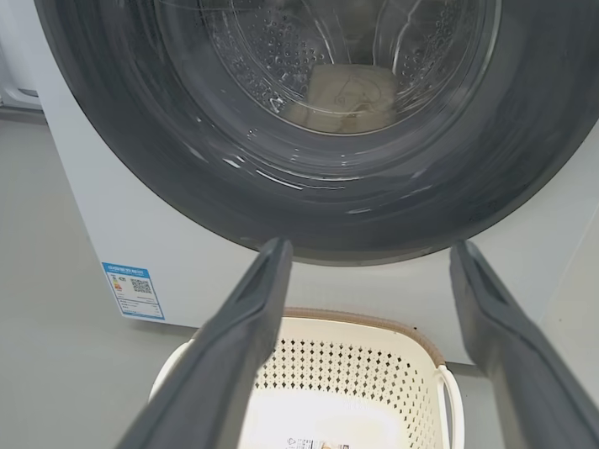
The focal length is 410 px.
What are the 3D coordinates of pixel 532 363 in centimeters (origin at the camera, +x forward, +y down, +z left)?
(6.3, 2.3, -3.8)

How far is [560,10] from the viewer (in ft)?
0.854

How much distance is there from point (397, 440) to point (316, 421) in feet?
0.341

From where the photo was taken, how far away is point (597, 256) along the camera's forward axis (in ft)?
2.569

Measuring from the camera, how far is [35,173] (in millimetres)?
1052

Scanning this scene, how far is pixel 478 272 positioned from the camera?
8.3cm

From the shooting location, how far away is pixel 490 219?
1.214ft

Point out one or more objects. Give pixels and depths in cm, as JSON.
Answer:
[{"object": "washing machine door", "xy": [546, 108], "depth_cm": 30.0}, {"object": "blue label", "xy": [133, 289], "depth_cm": 62.4}]

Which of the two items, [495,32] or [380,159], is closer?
[495,32]

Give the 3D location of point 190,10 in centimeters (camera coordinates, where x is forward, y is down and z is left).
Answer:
(39.2, -20.2, 10.3)

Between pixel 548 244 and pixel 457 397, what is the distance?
0.617 ft

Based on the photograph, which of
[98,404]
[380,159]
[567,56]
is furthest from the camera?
[98,404]

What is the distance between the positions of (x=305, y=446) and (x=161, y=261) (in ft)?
0.957

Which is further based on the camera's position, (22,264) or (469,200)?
(22,264)

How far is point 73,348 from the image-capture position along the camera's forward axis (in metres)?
0.665

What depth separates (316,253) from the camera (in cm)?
44.3

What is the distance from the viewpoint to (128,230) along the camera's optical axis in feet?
1.797

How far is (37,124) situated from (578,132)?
137.2cm
